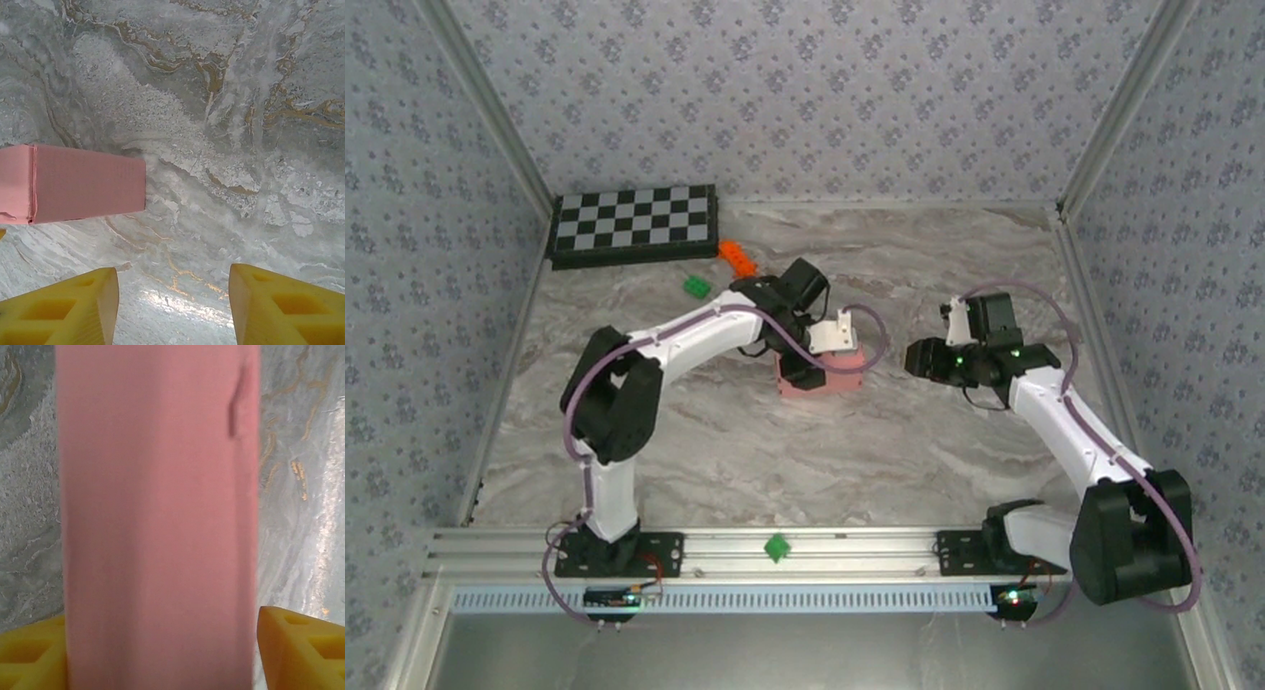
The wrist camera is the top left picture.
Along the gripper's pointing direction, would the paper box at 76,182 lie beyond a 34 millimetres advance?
Yes

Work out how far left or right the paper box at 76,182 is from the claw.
57 millimetres left to line up with the paper box at 76,182.

